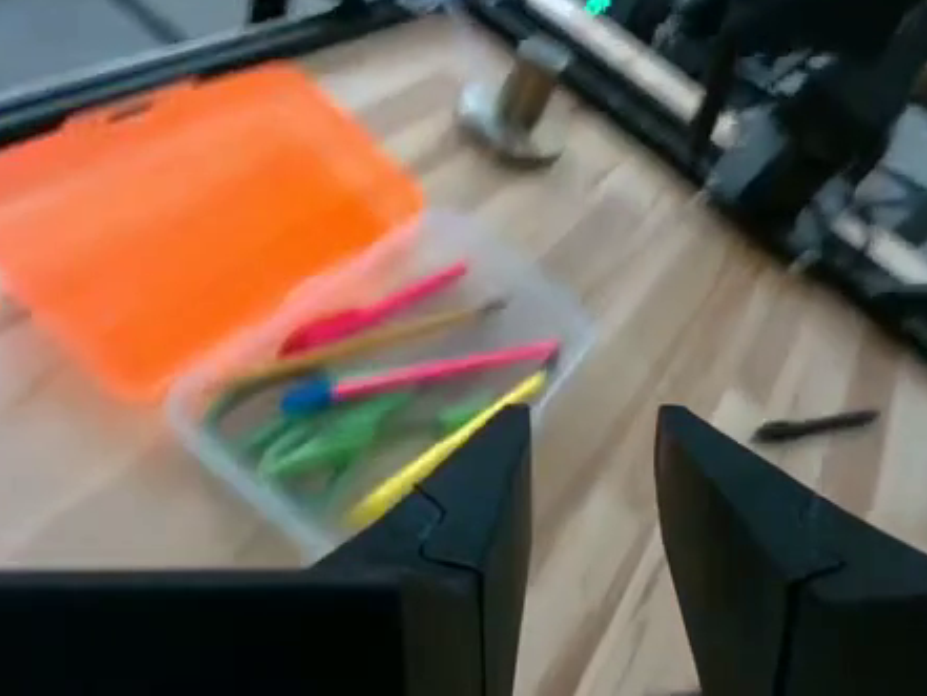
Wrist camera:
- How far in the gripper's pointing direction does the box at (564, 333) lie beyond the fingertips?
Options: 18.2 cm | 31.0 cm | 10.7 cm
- 31.0 cm
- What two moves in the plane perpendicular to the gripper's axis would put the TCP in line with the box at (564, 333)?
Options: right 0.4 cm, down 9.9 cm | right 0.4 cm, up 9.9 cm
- right 0.4 cm, down 9.9 cm
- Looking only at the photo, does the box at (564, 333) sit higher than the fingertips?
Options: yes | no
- yes
